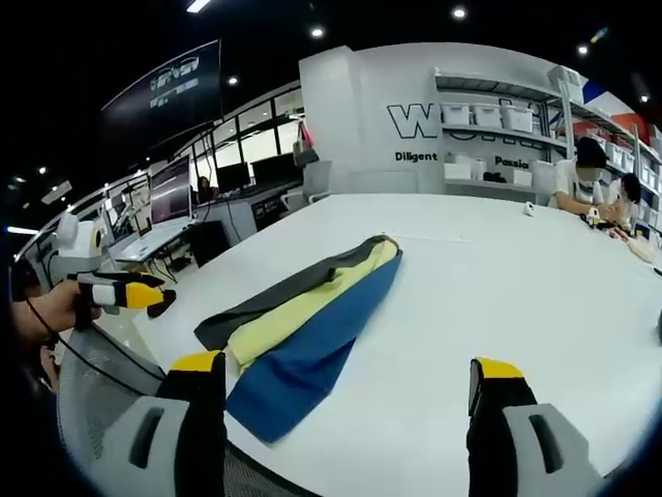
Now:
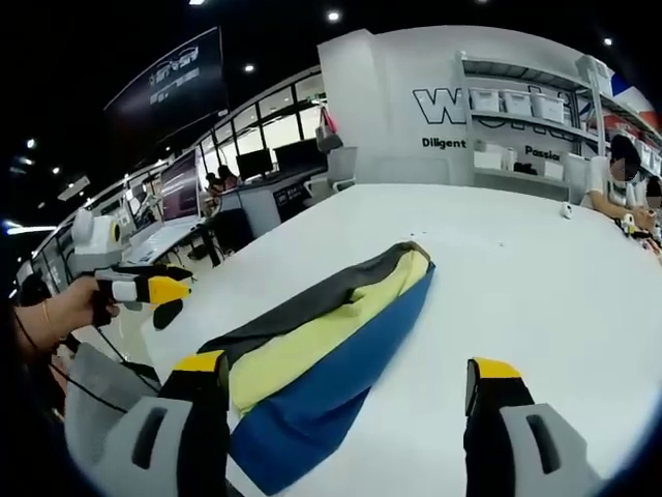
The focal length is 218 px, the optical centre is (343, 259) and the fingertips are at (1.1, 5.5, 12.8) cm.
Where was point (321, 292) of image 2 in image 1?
[305, 275]
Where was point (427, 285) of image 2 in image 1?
[396, 266]
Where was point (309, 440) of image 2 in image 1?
[306, 385]
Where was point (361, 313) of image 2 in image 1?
[340, 285]
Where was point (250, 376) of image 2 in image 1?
[249, 338]
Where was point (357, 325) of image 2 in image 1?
[337, 293]
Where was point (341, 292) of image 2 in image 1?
[324, 272]
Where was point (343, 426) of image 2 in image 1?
[334, 371]
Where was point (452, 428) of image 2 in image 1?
[427, 386]
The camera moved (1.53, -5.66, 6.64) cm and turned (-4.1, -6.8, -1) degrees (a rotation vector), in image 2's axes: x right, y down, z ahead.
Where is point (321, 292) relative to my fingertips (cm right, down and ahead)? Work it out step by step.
Match in image 1: (305, 275)
Lens distortion: small
Corrected for the turn = (305, 275) rotated by (4.1, 6.8, 1) degrees = (331, 259)
Parallax in y = 259 - 292 = -33 px
Pixels from centre = 259 - 259 = 0 px
Depth = (focal length · move down - pixels from centre · move ahead) / parallax = (218 · (-5.66) - 0 · 6.64) / (-33) = (-1233.88 - 0) / (-33) = -1233.88 / (-33) = 37.4 cm
Right of the camera = (x - centre x) · depth / focal length = (321 - 343) · 37.4 / 218 = -3.8 cm
Down from the camera = (y - centre y) · depth / focal length = (292 - 259) · 37.4 / 218 = 5.7 cm
From the fingertips = (right, down, depth) - fingertips = (-3.8, 5.7, 37.4) - (1.1, 5.5, 12.8) = (-4.9, 0.2, 24.6) cm
Would closing now pinch that exact spot? no
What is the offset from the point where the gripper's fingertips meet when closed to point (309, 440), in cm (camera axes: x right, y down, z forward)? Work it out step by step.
Match in image 1: (306, 385)
Lens distortion: too large to triangulate
Estimated depth ≈ 16.3 cm
Right of the camera ≈ -3.5 cm
Down from the camera ≈ 18.4 cm
From the fingertips = (right, down, depth) - fingertips = (-3.5, 18.4, 16.3) - (1.1, 5.5, 12.8) = (-4.6, 12.9, 3.5) cm
Would closing now pinch that exact spot? no
